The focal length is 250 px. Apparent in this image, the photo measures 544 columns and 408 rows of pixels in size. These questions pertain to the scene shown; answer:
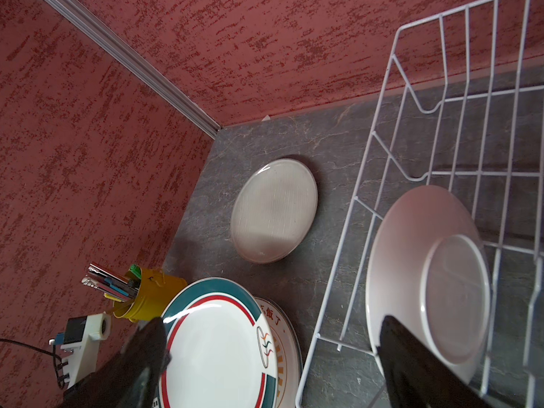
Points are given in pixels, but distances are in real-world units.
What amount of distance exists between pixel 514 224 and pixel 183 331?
43.0 centimetres

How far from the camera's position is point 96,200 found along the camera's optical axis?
1.935 ft

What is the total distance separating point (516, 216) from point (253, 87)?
522mm

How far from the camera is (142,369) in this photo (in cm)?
8.2

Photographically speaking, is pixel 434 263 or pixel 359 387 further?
pixel 359 387

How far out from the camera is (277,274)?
44.0 cm

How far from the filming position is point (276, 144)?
22.80 inches

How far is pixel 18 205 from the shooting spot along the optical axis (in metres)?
0.49

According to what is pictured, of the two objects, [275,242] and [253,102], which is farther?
[253,102]

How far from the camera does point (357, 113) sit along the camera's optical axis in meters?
0.47

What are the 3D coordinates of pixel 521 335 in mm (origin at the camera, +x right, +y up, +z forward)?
(242, -118, 245)

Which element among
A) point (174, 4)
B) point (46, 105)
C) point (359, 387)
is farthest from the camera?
point (46, 105)

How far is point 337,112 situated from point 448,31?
0.667ft

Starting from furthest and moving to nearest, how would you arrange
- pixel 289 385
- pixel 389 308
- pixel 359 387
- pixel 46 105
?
pixel 46 105, pixel 289 385, pixel 359 387, pixel 389 308

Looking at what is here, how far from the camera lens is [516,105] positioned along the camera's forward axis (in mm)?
316

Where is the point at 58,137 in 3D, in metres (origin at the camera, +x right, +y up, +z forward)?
(-0.469, 0.137, 0.528)

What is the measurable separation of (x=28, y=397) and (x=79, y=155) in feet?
1.60

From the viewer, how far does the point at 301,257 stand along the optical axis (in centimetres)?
42.4

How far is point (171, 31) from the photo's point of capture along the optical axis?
50.3cm

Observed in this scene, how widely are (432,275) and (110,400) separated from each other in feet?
0.71

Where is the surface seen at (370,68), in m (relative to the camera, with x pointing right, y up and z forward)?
(0.178, 0.229, 0.441)

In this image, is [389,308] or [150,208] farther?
[150,208]

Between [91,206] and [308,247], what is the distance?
523mm
